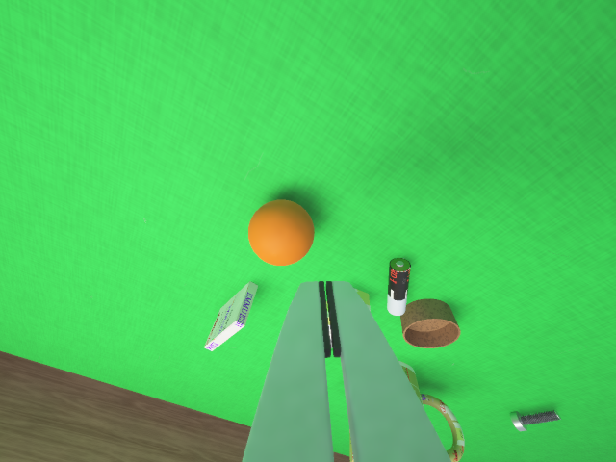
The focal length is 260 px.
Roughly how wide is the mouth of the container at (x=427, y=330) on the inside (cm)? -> 4
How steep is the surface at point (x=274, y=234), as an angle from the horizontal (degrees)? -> 36
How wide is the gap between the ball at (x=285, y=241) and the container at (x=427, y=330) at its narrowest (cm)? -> 11
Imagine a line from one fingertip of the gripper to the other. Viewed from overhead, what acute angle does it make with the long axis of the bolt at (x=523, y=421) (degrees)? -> 51
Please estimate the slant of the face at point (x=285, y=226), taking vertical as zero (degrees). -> 39
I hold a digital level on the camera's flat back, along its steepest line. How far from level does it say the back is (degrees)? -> 38
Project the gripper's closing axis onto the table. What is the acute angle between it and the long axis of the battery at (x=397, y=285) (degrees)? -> 81
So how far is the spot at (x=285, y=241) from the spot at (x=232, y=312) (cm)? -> 10
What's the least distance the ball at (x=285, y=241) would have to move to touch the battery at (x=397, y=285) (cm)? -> 6
